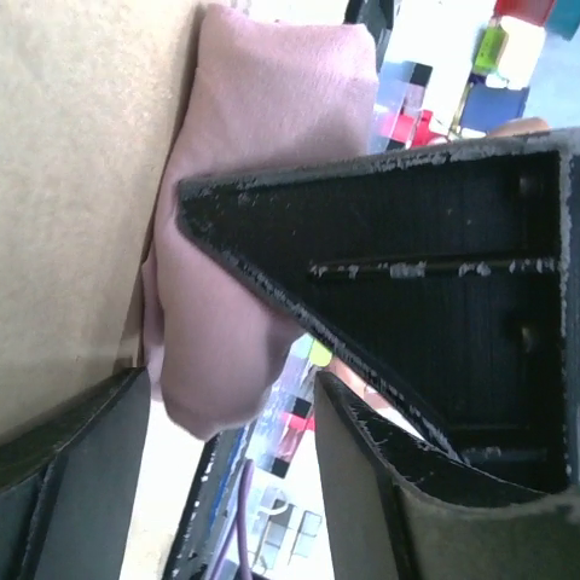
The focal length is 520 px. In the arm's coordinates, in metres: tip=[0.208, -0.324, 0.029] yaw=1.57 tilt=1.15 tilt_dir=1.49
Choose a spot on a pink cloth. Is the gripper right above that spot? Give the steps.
Pink cloth: pixel (284, 77)
Going straight down, the gripper lands at: (163, 351)
Error right in the picture: about 0.037 m
Error up in the picture: about 0.071 m
Picture right, in the arm's axes = (cos(yaw), sin(yaw)) = (cos(1.57), sin(1.57)) = (0.001, 1.000)
Picture up, in the arm's axes = (-sin(yaw), cos(yaw)) = (-1.000, 0.001)
Move = error right * picture right + error up * picture up = 0.037 * (0.001, 1.000) + 0.071 * (-1.000, 0.001) = (-0.071, 0.037) m
Goal = tip + move = (0.208, -0.324) + (-0.071, 0.037) = (0.137, -0.287) m
Distance to move = sqrt((-0.071)^2 + 0.037^2) = 0.080 m
Lined up (within 0.02 m)? 0.080 >= 0.02, so no
